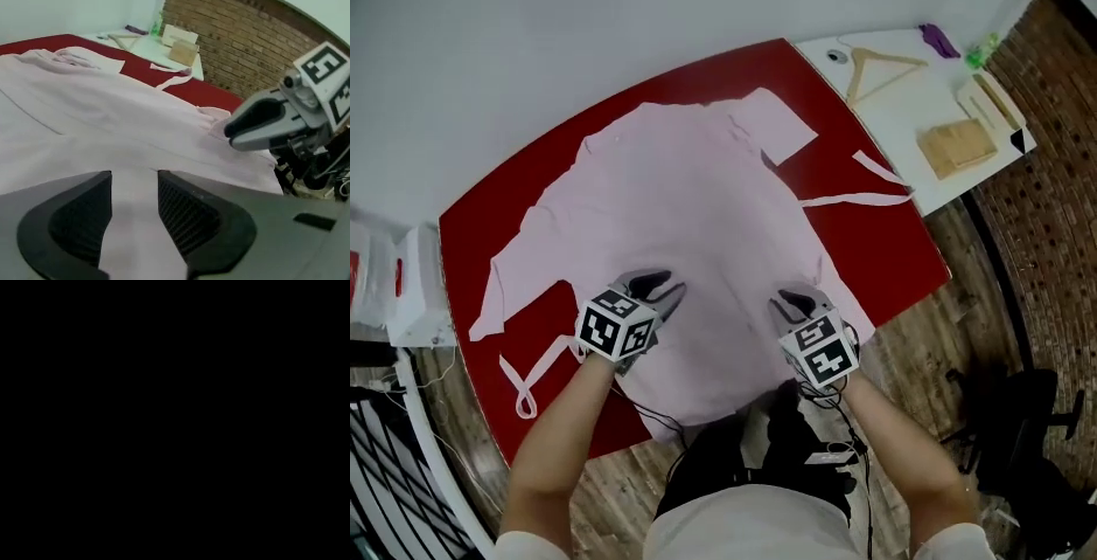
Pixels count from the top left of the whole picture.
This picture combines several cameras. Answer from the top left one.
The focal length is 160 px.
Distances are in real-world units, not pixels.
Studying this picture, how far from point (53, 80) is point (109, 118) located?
0.15 meters

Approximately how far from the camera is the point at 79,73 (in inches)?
10.57

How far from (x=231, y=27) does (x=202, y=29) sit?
271mm

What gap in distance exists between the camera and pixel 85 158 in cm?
17.1

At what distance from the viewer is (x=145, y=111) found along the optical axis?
0.27 metres

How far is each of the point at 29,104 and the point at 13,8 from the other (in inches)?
16.26

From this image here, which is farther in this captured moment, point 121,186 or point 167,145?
point 167,145

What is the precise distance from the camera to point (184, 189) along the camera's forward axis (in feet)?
0.29

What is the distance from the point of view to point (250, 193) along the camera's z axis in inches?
3.06

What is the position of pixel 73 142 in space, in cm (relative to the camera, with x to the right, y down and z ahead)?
(-12.1, 0.9, 17.3)

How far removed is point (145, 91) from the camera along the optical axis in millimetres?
317

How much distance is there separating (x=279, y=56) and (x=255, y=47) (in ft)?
0.88

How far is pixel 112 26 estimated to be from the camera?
80.4 centimetres

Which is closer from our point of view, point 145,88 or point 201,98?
point 145,88

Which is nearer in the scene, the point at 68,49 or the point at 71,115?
the point at 71,115

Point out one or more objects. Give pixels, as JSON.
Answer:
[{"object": "pink cloth", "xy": [135, 250]}]

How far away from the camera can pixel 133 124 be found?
242 mm

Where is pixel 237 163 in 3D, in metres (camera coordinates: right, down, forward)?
(0.105, 0.043, 0.284)
